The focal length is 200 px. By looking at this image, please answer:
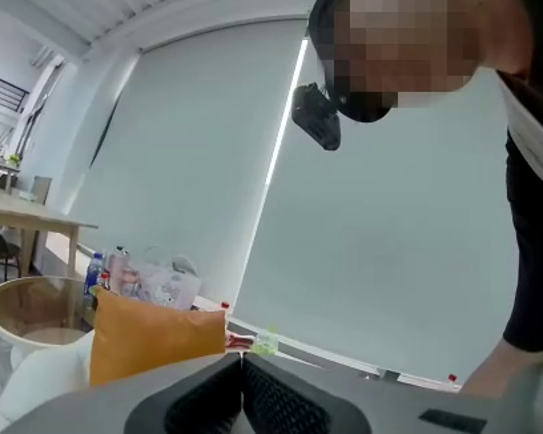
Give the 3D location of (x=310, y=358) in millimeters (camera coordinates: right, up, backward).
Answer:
(220, -699, -861)

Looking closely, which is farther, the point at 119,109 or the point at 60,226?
the point at 119,109

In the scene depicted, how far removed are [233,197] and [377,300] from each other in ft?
2.764

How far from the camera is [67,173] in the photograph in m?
1.251

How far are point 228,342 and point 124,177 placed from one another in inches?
52.99

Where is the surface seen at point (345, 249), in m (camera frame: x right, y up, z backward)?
(0.324, -0.136, -0.863)

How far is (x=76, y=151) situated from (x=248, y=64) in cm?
160.6

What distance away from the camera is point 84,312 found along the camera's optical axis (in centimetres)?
78.5

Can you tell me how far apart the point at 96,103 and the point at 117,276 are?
5.586ft

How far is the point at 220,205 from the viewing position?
1056 mm

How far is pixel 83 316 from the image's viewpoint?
2.523 feet

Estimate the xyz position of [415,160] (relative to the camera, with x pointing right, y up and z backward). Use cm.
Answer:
(68.8, 28.5, -88.4)

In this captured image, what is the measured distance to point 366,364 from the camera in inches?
28.80

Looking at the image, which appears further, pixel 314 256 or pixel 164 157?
pixel 164 157

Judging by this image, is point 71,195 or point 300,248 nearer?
point 300,248

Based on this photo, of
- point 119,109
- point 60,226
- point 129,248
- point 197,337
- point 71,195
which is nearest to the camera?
point 197,337

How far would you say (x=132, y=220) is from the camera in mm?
1165

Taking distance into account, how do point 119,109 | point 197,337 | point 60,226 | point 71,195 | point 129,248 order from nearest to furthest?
point 197,337
point 60,226
point 129,248
point 71,195
point 119,109

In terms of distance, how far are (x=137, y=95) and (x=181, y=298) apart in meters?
1.755

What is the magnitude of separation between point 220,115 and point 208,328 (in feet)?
3.863

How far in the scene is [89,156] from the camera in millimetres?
1418

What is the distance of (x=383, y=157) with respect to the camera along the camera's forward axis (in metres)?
0.917

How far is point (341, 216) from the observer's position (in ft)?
2.946
